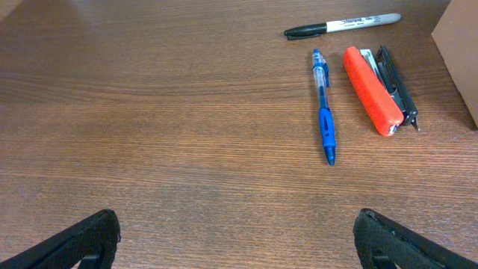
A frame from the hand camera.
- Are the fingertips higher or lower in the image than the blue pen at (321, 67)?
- lower
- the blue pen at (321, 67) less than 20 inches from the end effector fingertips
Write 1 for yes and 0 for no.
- 1
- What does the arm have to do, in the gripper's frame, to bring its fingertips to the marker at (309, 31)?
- 3.4 inches right; 2.2 inches up; 9.9 inches forward
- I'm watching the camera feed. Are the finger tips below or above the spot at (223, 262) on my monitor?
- above
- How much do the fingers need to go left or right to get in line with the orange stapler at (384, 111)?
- 4.9 inches right
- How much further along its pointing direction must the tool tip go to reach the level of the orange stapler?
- 4.8 inches
